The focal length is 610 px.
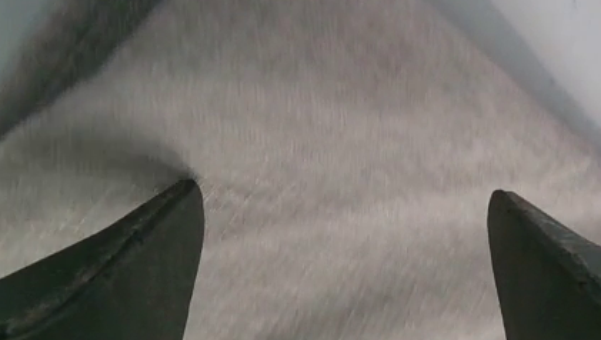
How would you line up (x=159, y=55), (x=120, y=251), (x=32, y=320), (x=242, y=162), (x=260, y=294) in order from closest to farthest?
(x=32, y=320), (x=120, y=251), (x=159, y=55), (x=242, y=162), (x=260, y=294)

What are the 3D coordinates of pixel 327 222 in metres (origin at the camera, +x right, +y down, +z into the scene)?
(0.009, 0.016, 0.189)

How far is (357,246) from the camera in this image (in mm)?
203

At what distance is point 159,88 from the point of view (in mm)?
138

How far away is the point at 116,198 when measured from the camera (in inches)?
5.87

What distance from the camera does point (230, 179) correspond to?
162 millimetres

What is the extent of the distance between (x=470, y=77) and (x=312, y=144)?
0.055m

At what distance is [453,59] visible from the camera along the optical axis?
0.174 meters

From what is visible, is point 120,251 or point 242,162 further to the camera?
point 242,162

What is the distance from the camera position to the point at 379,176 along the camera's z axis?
0.618ft

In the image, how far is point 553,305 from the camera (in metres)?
0.100

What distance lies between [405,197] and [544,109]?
0.063m

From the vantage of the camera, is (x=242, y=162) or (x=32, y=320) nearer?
(x=32, y=320)

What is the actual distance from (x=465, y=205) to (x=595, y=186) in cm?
7.9

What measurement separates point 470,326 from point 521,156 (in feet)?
0.307

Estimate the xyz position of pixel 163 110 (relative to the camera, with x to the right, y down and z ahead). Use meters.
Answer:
(-0.031, -0.014, 0.142)

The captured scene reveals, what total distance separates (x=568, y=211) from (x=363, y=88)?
14.3cm

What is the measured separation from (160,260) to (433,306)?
0.156m

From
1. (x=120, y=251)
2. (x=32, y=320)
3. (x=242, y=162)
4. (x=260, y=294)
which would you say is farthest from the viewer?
(x=260, y=294)

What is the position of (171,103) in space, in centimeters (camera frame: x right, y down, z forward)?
(-2.9, -1.5, 14.2)

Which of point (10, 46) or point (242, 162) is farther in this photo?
point (242, 162)

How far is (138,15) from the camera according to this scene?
127mm

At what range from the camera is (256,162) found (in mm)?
163
